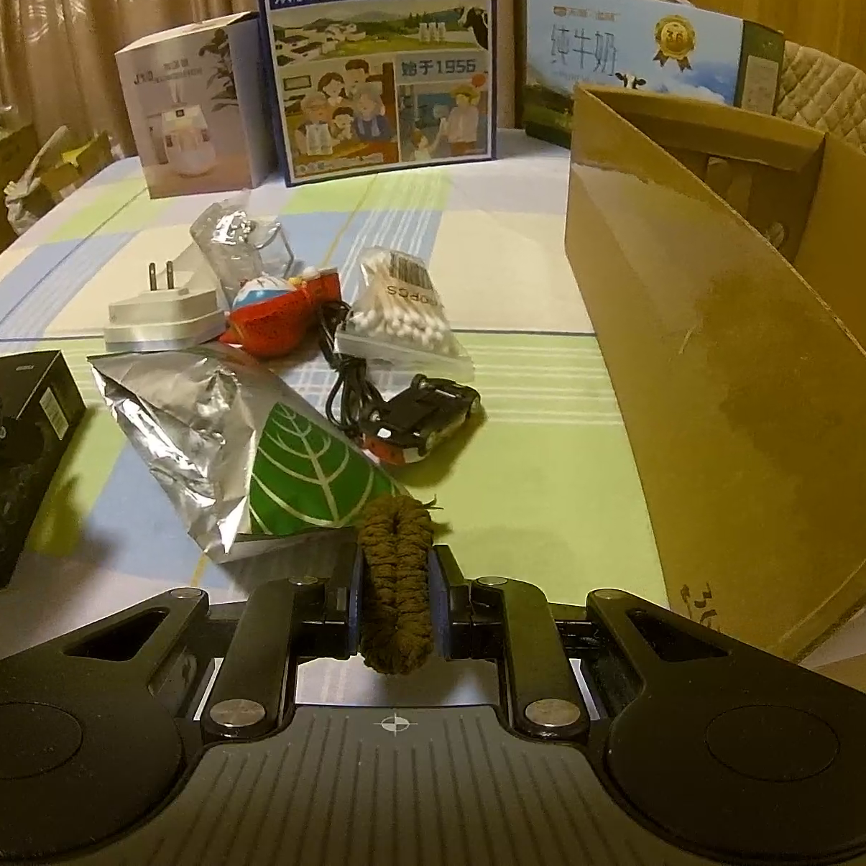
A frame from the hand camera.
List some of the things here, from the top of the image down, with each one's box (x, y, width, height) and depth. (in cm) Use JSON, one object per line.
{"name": "brown cardboard box", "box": [24, 132, 90, 86], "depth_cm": 91.8}
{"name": "white power adapter", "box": [104, 244, 122, 108], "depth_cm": 28.8}
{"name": "red toy", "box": [220, 269, 121, 90], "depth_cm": 28.5}
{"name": "black cable", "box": [318, 301, 66, 140], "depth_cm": 25.9}
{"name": "silver green foil bag", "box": [91, 344, 309, 218], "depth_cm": 18.8}
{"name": "black toy car", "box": [363, 374, 117, 91], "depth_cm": 22.4}

